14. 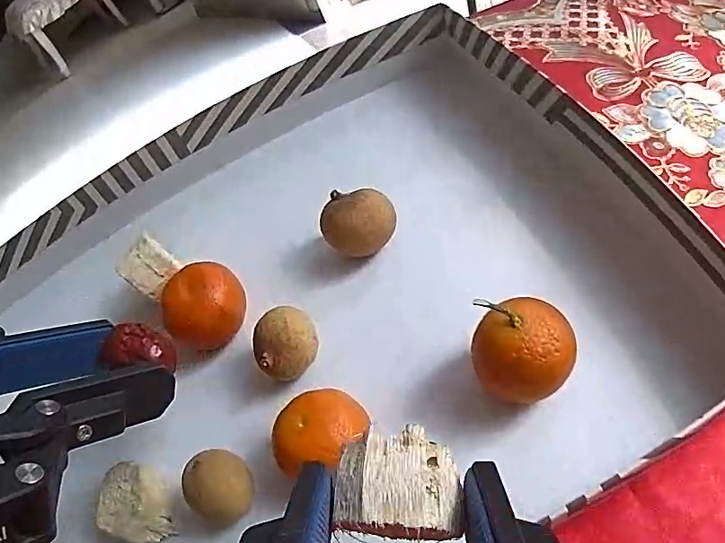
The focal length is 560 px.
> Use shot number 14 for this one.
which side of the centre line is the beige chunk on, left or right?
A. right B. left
B.
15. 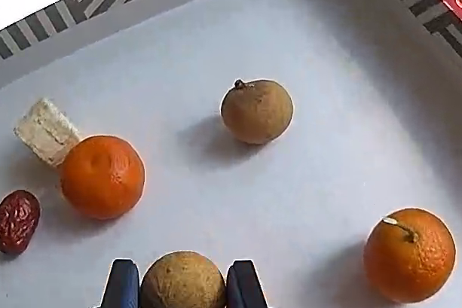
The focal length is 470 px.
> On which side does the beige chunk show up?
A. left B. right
A.
